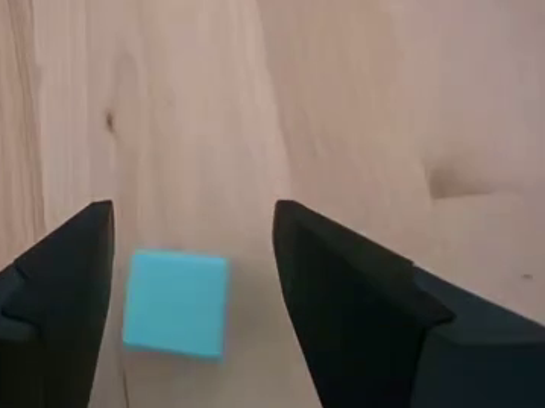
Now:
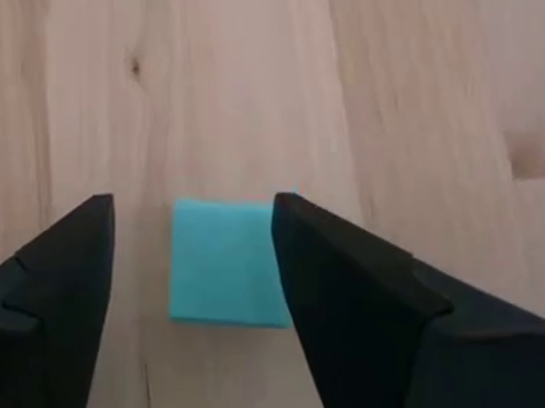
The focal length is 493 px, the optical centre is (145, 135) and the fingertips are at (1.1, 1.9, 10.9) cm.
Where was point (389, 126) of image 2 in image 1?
[323, 161]
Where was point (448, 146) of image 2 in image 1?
[374, 175]
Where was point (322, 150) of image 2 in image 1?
[267, 186]
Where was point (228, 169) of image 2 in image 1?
[188, 202]
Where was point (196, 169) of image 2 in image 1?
[162, 204]
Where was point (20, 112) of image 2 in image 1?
[19, 164]
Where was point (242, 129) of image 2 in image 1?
[198, 171]
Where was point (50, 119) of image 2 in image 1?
[43, 169]
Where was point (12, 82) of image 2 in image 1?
[13, 140]
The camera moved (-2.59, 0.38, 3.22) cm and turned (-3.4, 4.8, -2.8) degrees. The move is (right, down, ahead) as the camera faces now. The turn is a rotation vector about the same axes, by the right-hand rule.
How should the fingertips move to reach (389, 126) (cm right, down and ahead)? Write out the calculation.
Match in image 1: (323, 161)
Lens distortion: small
Without the rotation = (323, 161) rotated by (3.4, -4.8, 2.8) degrees = (277, 139)
Disparity in x = 277 - 389 = -112 px
Pixels from centre = 277 - 145 = 132 px
Depth = (focal length * move right - pixels from centre * move ahead) / disparity = (493 * (-2.59) - 132 * 3.22) / (-112) = (-1276.87 - 425.04) / (-112) = -1701.91 / (-112) = 15.2 cm
Right of the camera = (x - centre x) * depth / focal length = (389 - 145) * 15.2 / 493 = 7.5 cm
Down from the camera = (y - centre y) * depth / focal length = (126 - 135) * 15.2 / 493 = -0.3 cm
From the fingertips = (right, down, depth) - fingertips = (7.5, -0.3, 15.2) - (1.1, 1.9, 10.9) = (6.4, -2.2, 4.3) cm
Is that point where the fingertips would close? no
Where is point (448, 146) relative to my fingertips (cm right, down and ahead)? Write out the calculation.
Match in image 1: (374, 175)
Lens distortion: small
Without the rotation = (374, 175) rotated by (3.4, -4.8, 2.8) degrees = (323, 155)
Disparity in x = 323 - 448 = -125 px
Pixels from centre = 323 - 145 = 178 px
Depth = (focal length * move right - pixels from centre * move ahead) / disparity = (493 * (-2.59) - 178 * 3.22) / (-125) = (-1276.87 - 573.16) / (-125) = -1850.03 / (-125) = 14.8 cm
Right of the camera = (x - centre x) * depth / focal length = (448 - 145) * 14.8 / 493 = 9.1 cm
Down from the camera = (y - centre y) * depth / focal length = (146 - 135) * 14.8 / 493 = 0.3 cm
From the fingertips = (right, down, depth) - fingertips = (9.1, 0.3, 14.8) - (1.1, 1.9, 10.9) = (8.0, -1.6, 3.9) cm
Is that point where the fingertips would close? no
